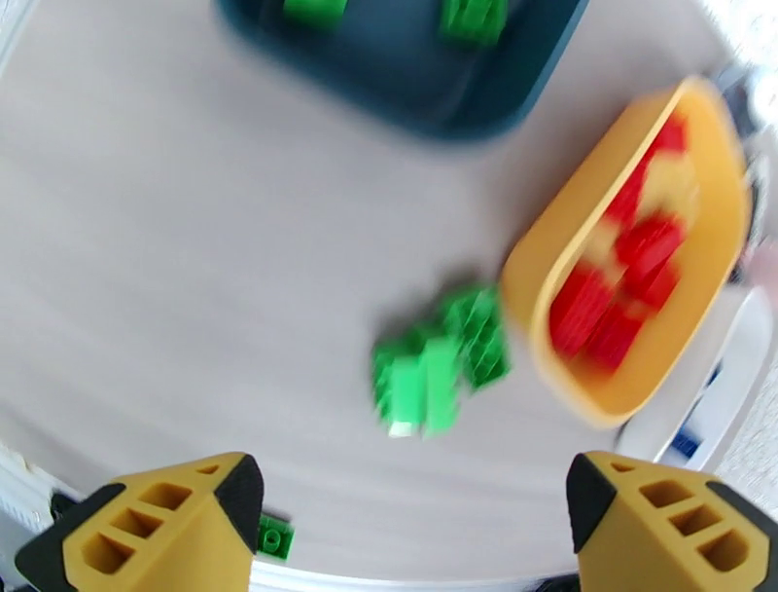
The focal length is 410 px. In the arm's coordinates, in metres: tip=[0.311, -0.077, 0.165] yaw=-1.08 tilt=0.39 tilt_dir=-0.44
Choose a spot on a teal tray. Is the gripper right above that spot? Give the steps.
Teal tray: pixel (409, 87)
Spot straight below the gripper: (319, 305)
Gap right in the image ~ 0.051 m
Gap up in the image ~ 0.126 m
Image right, in the arm's axes = (cos(yaw), sin(yaw)) = (cos(-1.08), sin(-1.08)) = (0.471, -0.882)
Image up, in the arm's axes = (-sin(yaw), cos(yaw)) = (0.882, 0.471)
Move = gap right * image right + gap up * image up = 0.051 * (0.471, -0.882) + 0.126 * (0.882, 0.471) = (0.135, 0.014) m
New position = tip + move = (0.311, -0.077) + (0.135, 0.014) = (0.446, -0.063) m
Distance to move = sqrt(0.135**2 + 0.014**2) = 0.136 m
Lined up (within 0.02 m)? 0.136 >= 0.02, so no
